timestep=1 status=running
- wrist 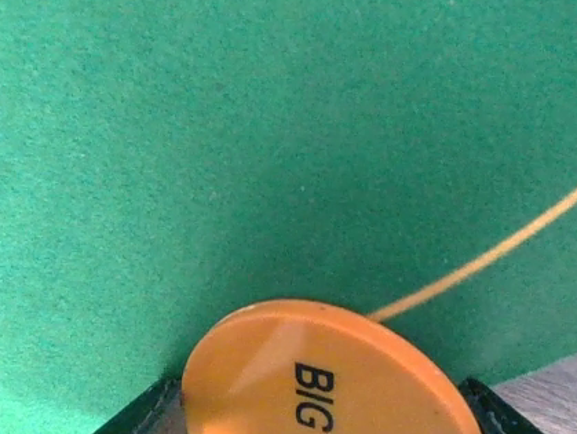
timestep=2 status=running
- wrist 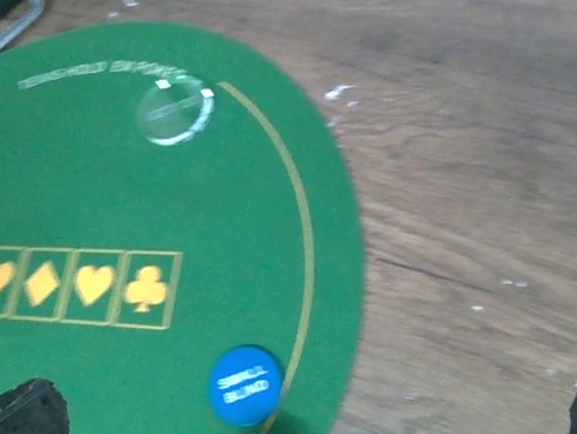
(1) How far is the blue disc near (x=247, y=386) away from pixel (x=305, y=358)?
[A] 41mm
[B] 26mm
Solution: A
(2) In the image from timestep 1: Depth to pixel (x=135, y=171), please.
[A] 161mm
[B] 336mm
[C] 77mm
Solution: C
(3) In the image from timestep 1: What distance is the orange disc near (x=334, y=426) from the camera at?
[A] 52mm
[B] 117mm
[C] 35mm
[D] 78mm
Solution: D
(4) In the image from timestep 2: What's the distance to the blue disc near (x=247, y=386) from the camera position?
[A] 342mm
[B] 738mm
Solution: A
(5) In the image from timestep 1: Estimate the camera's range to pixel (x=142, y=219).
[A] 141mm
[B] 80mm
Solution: B
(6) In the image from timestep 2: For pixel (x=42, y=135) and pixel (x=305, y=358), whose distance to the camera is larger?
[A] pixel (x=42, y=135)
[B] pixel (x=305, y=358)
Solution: A
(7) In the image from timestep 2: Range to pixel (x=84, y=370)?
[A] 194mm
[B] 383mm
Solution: B
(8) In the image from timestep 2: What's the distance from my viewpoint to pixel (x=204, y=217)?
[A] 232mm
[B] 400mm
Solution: B
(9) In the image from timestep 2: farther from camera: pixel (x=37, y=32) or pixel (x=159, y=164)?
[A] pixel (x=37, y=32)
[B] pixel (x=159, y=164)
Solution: A
